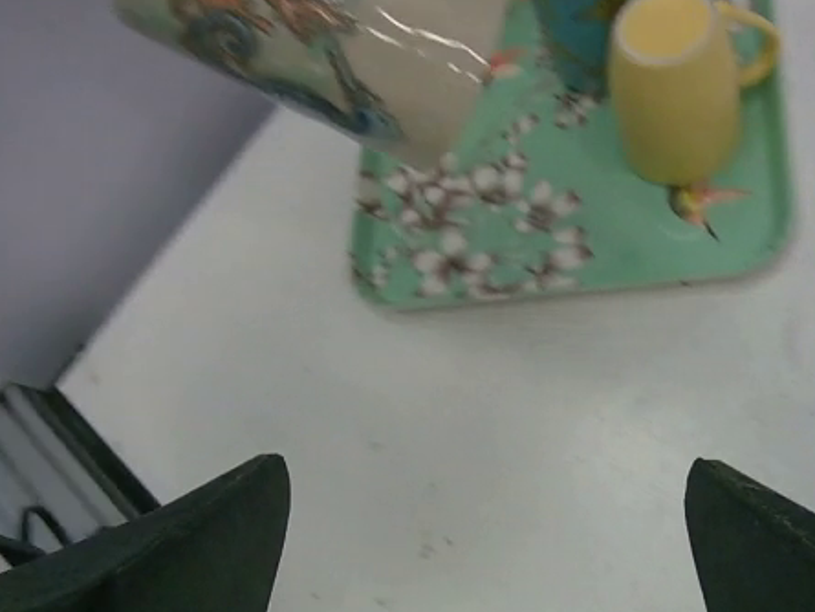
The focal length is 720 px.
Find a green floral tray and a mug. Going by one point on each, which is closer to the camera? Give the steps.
Green floral tray: at (535, 207), depth ≈ 51.0 cm
Mug: at (678, 79), depth ≈ 39.9 cm
Comparison: 39.9 < 51.0
Closer: mug
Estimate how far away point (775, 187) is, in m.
0.46
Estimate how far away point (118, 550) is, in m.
0.09
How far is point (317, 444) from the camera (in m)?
0.51
